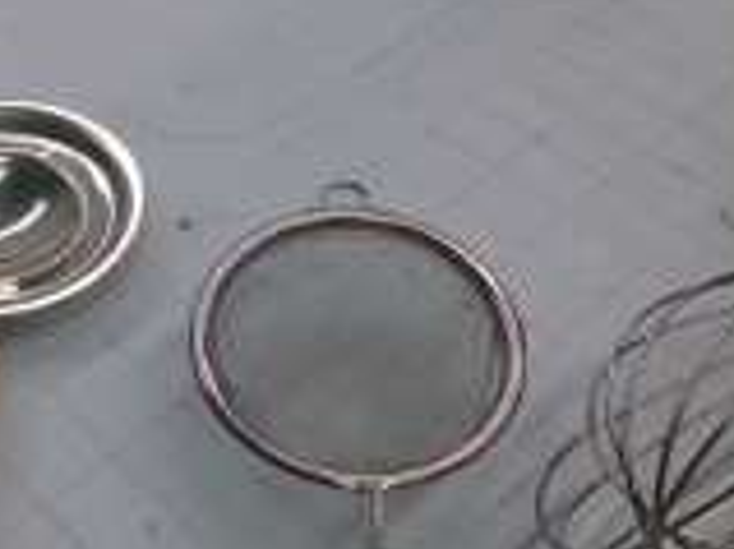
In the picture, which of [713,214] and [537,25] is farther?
[537,25]

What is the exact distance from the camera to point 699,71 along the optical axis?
1.096 ft

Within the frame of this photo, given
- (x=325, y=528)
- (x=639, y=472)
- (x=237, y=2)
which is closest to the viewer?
(x=325, y=528)

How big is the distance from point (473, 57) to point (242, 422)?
0.559ft

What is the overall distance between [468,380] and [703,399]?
55mm

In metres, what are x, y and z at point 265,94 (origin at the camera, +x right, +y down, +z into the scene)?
(-0.031, -0.053, 0.301)

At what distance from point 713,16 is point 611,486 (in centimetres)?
19.5

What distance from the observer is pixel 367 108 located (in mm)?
302

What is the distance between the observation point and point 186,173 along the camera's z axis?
0.898ft

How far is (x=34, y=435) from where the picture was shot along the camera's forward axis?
0.210m

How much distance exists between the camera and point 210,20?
32.4cm

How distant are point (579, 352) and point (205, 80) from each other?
0.137 m

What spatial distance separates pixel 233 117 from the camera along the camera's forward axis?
29.2cm

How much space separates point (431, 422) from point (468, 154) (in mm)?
94

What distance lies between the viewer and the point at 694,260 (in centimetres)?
27.5

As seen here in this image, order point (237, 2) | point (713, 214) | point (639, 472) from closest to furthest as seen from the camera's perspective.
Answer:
point (639, 472) → point (713, 214) → point (237, 2)

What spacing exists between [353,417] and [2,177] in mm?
107

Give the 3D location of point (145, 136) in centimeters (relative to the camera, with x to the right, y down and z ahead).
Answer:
(-6.3, -3.9, 28.2)

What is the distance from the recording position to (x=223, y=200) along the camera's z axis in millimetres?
268

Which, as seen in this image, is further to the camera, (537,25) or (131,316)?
(537,25)

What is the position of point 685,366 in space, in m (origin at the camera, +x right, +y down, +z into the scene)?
(0.074, 0.023, 0.249)

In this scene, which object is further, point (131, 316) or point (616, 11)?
point (616, 11)

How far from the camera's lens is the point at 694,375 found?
0.248 m
